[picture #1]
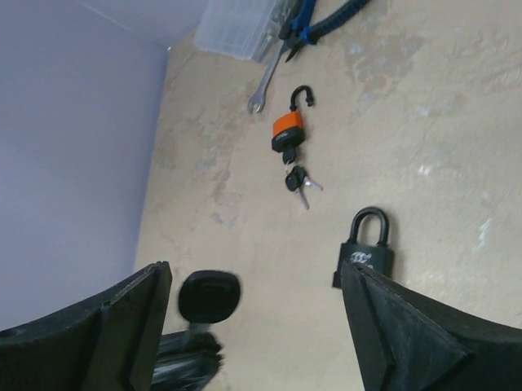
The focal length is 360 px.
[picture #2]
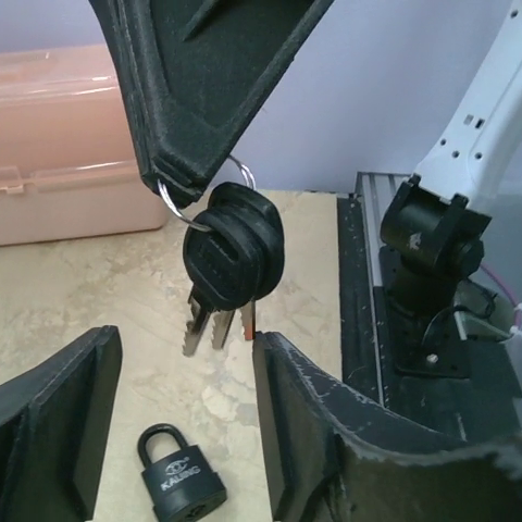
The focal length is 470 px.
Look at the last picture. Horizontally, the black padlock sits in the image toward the left.
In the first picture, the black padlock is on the right.
